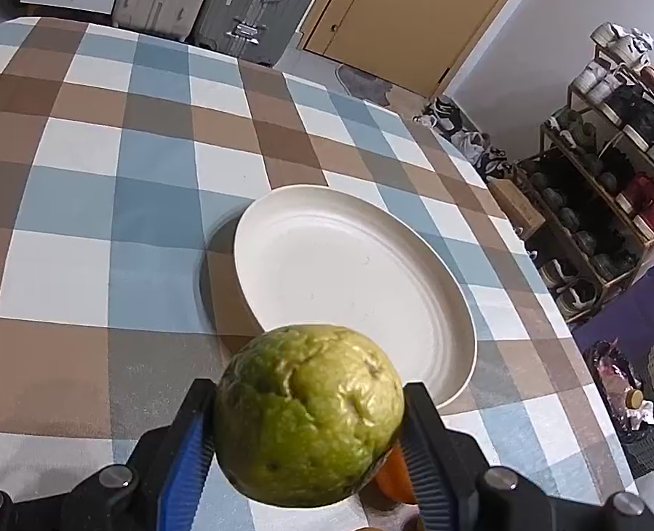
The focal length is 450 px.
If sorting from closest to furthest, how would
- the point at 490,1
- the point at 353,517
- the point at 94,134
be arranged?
the point at 353,517
the point at 94,134
the point at 490,1

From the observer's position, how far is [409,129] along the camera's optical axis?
0.75m

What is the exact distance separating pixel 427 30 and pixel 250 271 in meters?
2.73

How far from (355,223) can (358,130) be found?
24.8 centimetres

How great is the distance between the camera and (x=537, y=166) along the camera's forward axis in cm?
204.7

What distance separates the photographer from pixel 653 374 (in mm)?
1101

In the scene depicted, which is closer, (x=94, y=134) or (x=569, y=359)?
(x=94, y=134)

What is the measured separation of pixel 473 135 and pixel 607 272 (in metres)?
1.07

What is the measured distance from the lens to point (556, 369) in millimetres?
500

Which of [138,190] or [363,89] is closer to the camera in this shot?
[138,190]

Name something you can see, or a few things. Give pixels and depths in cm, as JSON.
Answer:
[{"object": "shoe rack", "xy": [633, 169], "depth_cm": 159.1}, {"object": "white plate", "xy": [356, 285], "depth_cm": 41.1}, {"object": "green guava", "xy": [310, 412], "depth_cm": 9.4}]

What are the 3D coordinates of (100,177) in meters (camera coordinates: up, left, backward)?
(0.077, 0.193, -0.343)

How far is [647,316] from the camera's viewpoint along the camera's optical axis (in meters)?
1.39

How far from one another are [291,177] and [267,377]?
1.301ft

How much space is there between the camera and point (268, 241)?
14.99 inches

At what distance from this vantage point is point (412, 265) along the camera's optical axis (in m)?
0.46

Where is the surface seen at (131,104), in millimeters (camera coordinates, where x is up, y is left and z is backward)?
(175, 209, -428)

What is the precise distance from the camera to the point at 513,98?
8.236 feet
